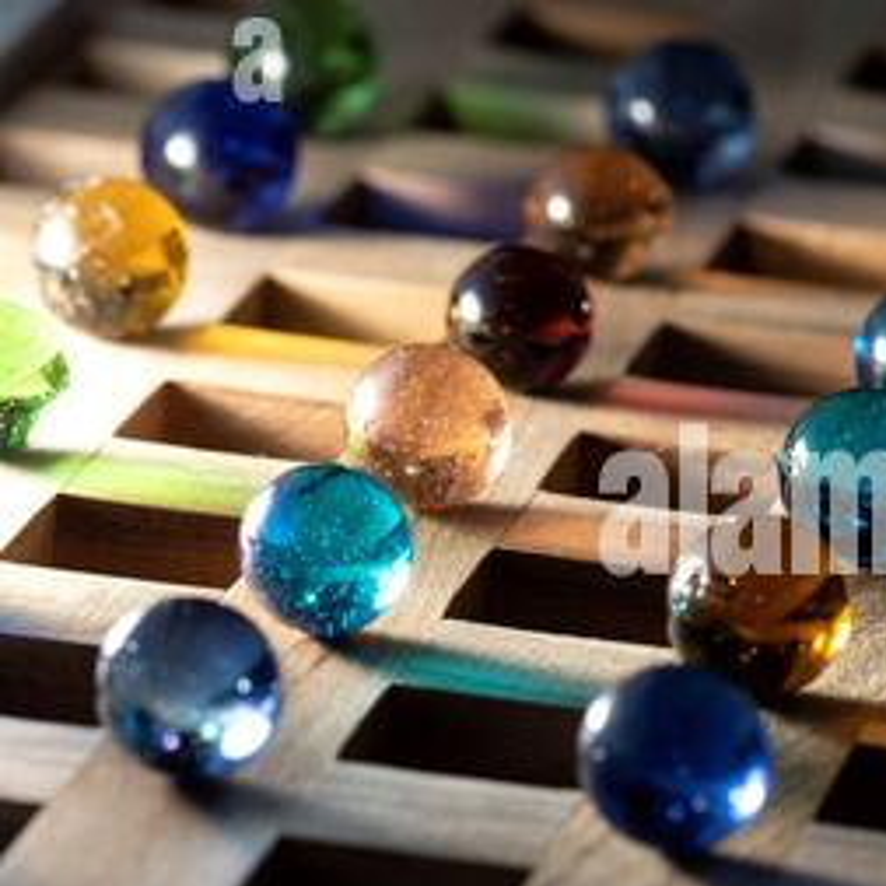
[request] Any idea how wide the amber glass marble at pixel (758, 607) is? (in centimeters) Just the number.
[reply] 1.6
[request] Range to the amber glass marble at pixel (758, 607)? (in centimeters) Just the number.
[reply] 44.2
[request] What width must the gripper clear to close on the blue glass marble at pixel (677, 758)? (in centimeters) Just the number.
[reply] 1.6
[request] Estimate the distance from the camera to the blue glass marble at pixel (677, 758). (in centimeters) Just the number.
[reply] 41.7
